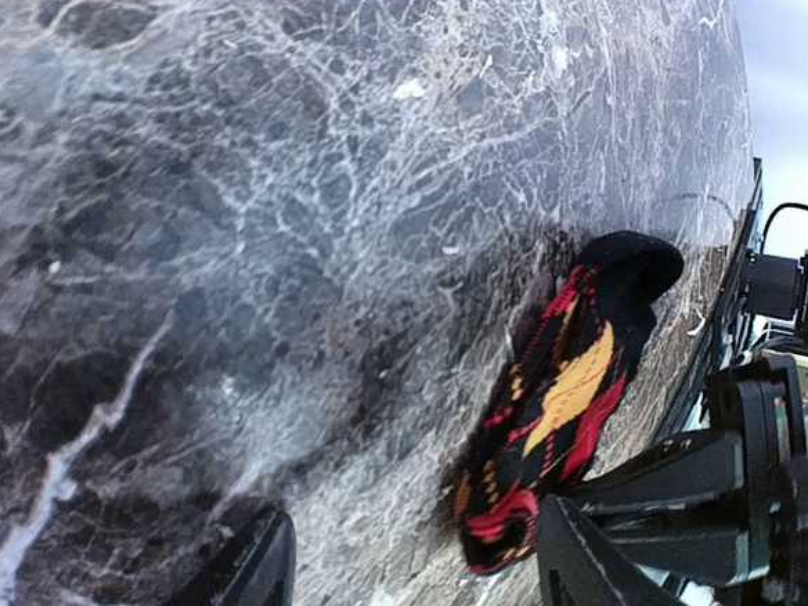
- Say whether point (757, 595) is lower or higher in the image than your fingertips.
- In the image, point (757, 595) appears lower than the fingertips.
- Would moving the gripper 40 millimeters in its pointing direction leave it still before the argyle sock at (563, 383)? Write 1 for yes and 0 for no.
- 1
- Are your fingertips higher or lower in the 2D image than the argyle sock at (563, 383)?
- In the 2D image, the fingertips appear lower than the argyle sock at (563, 383).
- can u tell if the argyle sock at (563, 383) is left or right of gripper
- Right, that's it.
